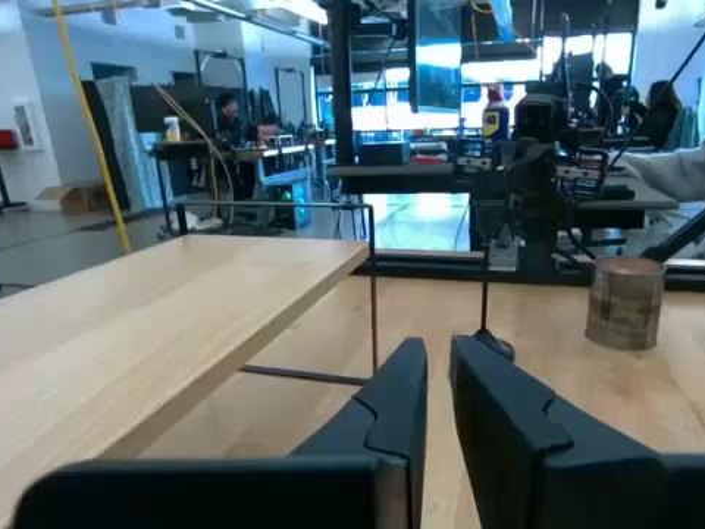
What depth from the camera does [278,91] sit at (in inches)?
181.93

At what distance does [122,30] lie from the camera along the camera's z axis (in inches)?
176.04

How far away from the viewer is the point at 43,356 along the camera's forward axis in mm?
236

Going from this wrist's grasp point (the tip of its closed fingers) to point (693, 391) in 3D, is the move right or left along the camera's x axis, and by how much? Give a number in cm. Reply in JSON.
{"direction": "right", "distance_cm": 29.7}

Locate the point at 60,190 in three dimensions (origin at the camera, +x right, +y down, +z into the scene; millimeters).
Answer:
(-2852, -728, 4890)

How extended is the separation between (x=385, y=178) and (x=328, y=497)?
3.637 ft

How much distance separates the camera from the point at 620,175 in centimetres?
110.2

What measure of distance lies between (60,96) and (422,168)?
496.6 centimetres

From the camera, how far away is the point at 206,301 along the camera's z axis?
299 mm

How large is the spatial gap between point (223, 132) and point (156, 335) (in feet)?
14.545

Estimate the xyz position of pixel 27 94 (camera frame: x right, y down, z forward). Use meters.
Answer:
(-3.017, -1.581, 4.662)

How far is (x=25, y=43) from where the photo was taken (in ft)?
15.011

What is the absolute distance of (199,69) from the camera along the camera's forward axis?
448.0 cm

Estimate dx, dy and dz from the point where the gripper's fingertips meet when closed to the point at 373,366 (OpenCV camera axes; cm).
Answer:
(0.5, 8.7, 39.1)

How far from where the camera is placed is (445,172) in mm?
1072

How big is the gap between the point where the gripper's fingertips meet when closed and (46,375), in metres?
0.189

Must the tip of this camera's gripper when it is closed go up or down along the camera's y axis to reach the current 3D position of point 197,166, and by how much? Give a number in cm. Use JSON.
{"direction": "up", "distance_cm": 89.5}

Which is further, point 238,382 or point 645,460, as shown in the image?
point 238,382

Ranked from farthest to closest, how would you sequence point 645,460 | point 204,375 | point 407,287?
point 407,287, point 204,375, point 645,460

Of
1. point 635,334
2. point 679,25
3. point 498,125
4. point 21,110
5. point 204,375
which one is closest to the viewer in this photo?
point 204,375

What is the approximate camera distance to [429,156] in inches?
46.05

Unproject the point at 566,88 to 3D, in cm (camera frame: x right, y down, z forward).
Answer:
(28.2, -23.1, 60.5)

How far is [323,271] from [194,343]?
13.0 cm

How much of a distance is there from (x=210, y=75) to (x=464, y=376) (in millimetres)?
5090

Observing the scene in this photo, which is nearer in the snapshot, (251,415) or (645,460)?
(645,460)

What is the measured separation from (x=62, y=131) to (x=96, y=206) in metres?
0.765

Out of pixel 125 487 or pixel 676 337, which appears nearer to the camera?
pixel 125 487
